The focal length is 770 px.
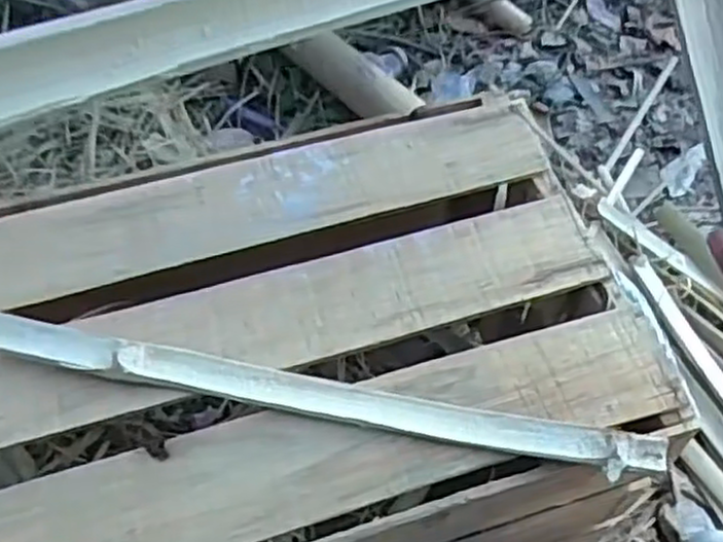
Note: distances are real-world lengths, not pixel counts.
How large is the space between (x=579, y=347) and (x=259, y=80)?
31.61 inches

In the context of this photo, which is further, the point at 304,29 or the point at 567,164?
the point at 567,164

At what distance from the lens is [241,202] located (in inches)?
26.66

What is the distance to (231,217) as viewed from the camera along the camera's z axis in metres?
0.667

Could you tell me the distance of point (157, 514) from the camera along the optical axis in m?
0.525

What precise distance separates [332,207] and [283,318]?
12.2 cm

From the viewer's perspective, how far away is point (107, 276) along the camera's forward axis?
62.8 centimetres

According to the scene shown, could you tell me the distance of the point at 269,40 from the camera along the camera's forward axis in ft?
1.141

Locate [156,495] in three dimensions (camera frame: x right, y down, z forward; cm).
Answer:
(-14.1, 15.5, 53.3)

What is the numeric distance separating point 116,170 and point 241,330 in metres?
0.641

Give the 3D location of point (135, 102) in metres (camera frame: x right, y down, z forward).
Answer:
(-0.330, -0.245, 1.171)

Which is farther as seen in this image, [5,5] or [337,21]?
[5,5]

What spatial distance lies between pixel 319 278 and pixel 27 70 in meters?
0.328

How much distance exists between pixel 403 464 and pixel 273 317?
0.505 ft

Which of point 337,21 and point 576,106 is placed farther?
point 576,106

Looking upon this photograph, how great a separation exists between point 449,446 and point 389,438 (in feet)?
0.143

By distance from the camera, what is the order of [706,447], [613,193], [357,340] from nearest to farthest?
[357,340] < [706,447] < [613,193]

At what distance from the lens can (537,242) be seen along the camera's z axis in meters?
0.639

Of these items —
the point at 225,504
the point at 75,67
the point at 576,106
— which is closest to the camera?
the point at 75,67

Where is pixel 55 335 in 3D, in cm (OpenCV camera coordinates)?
(-22.7, 4.9, 58.4)

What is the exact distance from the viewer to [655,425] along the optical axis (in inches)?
21.94

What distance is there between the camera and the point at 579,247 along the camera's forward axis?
2.090 ft

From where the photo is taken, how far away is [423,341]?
979 millimetres
